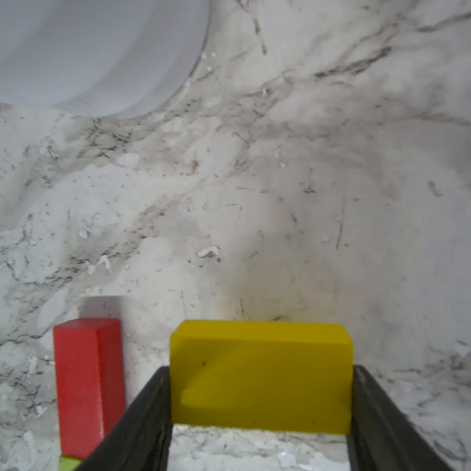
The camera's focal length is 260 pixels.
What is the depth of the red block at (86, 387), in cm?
12.4
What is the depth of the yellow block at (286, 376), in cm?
8.4
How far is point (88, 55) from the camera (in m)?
0.080
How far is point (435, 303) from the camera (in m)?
0.104
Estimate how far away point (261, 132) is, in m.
0.120
